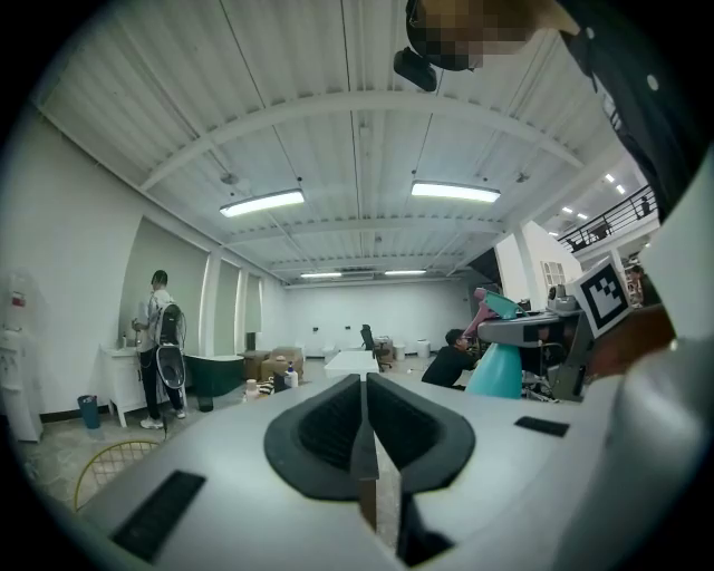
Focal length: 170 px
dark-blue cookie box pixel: not in this picture
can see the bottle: yes
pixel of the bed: not in view
